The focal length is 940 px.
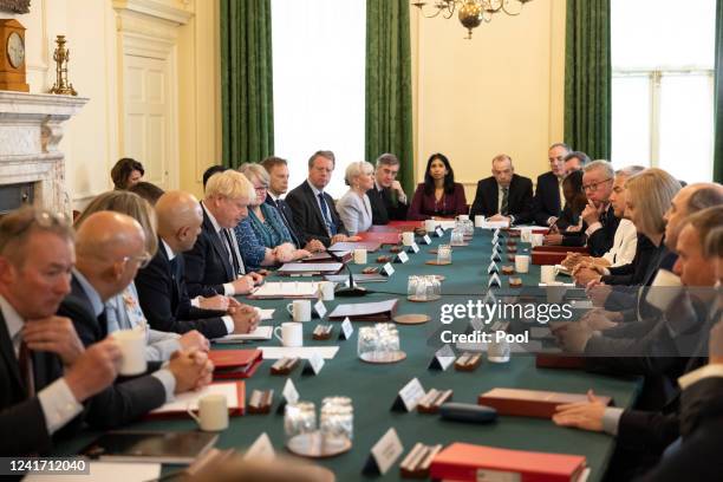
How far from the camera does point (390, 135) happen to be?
10430mm

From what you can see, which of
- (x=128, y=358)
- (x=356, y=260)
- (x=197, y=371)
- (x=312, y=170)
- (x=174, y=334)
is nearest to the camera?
(x=128, y=358)

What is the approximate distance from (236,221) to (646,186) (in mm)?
2162

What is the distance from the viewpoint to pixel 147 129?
9.95 metres

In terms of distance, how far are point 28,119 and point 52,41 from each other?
0.86m

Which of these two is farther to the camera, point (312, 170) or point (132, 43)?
point (132, 43)

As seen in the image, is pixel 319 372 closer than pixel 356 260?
Yes

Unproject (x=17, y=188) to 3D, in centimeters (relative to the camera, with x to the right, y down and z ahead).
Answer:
(-266, -41, 728)

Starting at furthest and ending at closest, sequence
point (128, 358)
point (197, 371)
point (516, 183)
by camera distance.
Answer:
point (516, 183), point (197, 371), point (128, 358)

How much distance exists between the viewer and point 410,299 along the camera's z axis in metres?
4.56

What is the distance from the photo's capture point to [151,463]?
230cm

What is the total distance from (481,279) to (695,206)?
1924mm

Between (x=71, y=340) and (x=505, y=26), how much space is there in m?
8.69

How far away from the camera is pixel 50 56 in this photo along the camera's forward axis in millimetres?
7711

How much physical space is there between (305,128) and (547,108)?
2.74 metres

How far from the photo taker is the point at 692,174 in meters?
10.1

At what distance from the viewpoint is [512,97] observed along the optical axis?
34.0 ft

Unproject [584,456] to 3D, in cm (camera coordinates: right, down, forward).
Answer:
(56, 55, 238)

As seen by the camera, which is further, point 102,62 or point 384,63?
point 384,63

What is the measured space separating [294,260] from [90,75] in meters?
3.54

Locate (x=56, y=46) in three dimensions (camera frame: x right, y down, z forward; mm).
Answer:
(-2537, -1615, 7824)

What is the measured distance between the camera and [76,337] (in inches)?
90.6

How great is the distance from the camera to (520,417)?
106 inches
